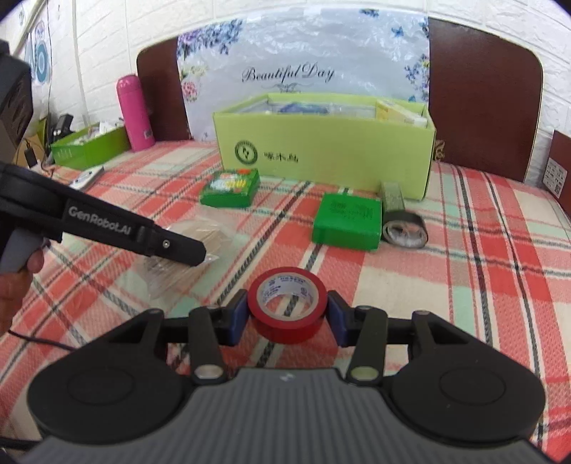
[request] checking depth order, the red tape at pixel (287,303) or the point at (176,53) nearer the camera?
a) the red tape at pixel (287,303)
b) the point at (176,53)
[reply] a
[request] checking depth order, the point at (99,391) or the point at (384,27) nearer the camera?
a) the point at (99,391)
b) the point at (384,27)
[reply] a
[request] checking depth order, the point at (203,51) or the point at (286,150) nearer the camera?
a) the point at (203,51)
b) the point at (286,150)
[reply] b
[request] checking depth order, the point at (392,157) or the point at (311,41) nearer the camera?
a) the point at (311,41)
b) the point at (392,157)
[reply] b
